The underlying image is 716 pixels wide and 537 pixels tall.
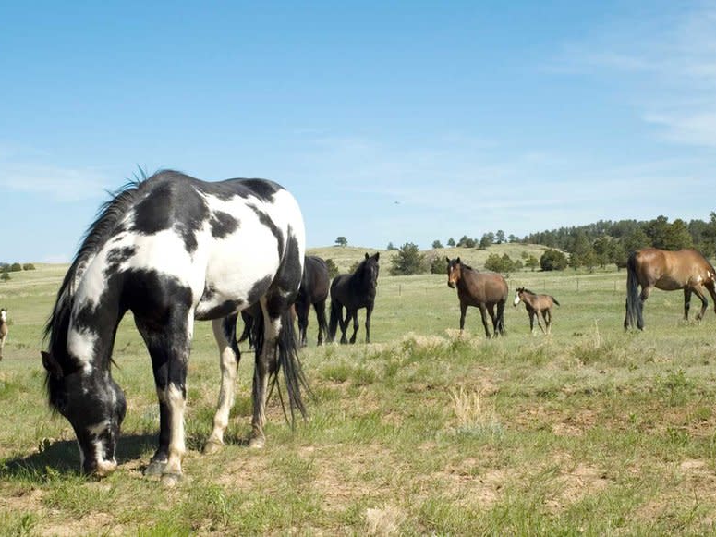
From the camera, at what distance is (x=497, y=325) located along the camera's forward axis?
79.2ft

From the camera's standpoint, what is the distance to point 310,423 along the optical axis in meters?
8.07

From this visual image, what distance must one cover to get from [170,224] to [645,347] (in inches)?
372

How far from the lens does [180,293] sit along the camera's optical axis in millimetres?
5893

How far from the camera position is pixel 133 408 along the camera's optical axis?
9807mm

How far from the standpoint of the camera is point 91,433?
5.69m

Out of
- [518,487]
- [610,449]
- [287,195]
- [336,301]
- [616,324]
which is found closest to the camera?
[518,487]

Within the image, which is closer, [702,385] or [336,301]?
[702,385]

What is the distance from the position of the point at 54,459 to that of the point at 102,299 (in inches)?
74.9

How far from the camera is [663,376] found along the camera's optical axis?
10044mm

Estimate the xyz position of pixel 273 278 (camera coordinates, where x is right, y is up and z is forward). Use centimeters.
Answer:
(-93, -11, 758)

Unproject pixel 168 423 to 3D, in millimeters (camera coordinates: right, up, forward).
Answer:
(-1645, -1348, 5981)

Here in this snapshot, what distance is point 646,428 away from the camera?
323 inches

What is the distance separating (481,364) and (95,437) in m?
7.41

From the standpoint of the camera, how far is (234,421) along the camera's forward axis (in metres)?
8.72

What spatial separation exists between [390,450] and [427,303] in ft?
129

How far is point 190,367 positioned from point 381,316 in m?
25.3

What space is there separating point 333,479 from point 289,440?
163cm

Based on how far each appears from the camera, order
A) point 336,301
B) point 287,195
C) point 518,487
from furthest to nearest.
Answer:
1. point 336,301
2. point 287,195
3. point 518,487

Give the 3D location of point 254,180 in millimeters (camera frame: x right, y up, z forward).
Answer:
(-1234, 1046, 8223)

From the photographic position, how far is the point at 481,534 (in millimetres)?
4542

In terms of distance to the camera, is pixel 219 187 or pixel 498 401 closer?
pixel 219 187
